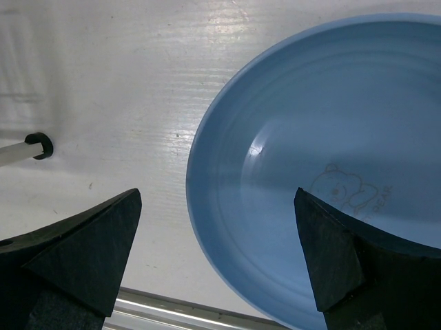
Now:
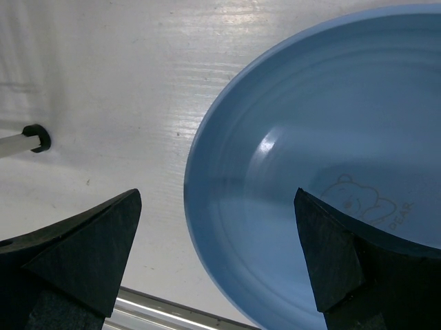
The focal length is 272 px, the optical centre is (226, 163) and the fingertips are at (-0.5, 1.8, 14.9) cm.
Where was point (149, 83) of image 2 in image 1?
[150, 89]
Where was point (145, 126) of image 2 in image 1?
[145, 129]
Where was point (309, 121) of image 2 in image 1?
[299, 116]
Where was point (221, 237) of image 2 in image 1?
[222, 230]
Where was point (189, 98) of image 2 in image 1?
[187, 101]
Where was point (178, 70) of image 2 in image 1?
[177, 76]
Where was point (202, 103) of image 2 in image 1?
[199, 105]
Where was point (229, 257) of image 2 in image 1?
[230, 249]
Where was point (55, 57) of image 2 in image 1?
[58, 68]
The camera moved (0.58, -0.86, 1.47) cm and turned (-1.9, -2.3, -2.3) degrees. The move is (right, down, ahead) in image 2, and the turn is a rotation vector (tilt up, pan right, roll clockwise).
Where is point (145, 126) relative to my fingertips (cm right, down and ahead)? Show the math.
Same point in image 1: (145, 129)
Lens distortion: small
Corrected for the turn = (145, 129) rotated by (1.9, 2.3, 2.3) degrees = (158, 117)
Disparity in x = 158 - 145 = 13 px
Pixels from centre = 158 - 226 = -68 px
Depth = (focal length · move right - pixels from centre · move ahead) / disparity = (272 · 0.58 - (-68) · 1.47) / 13 = (157.76 - (-99.96)) / 13 = 257.72 / 13 = 19.8 cm
Right of the camera = (x - centre x) · depth / focal length = (145 - 226) · 19.8 / 272 = -5.9 cm
Down from the camera = (y - centre y) · depth / focal length = (126 - 163) · 19.8 / 272 = -2.7 cm
Offset = (right, down, depth) - fingertips = (-5.9, -2.7, 19.8) - (-0.5, 1.8, 14.9) = (-5.4, -4.5, 4.9) cm
Between the fingers? no
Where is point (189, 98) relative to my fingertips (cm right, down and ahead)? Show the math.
Same point in image 1: (187, 101)
Lens distortion: small
Corrected for the turn = (187, 101) rotated by (1.9, 2.3, 2.3) degrees = (201, 90)
Disparity in x = 201 - 189 = 12 px
Pixels from centre = 201 - 226 = -25 px
Depth = (focal length · move right - pixels from centre · move ahead) / disparity = (272 · 0.58 - (-25) · 1.47) / 12 = (157.76 - (-36.75)) / 12 = 194.51 / 12 = 16.2 cm
Right of the camera = (x - centre x) · depth / focal length = (189 - 226) · 16.2 / 272 = -2.2 cm
Down from the camera = (y - centre y) · depth / focal length = (98 - 163) · 16.2 / 272 = -3.9 cm
Offset = (right, down, depth) - fingertips = (-2.2, -3.9, 16.2) - (-0.5, 1.8, 14.9) = (-1.7, -5.7, 1.3) cm
Between the fingers? no
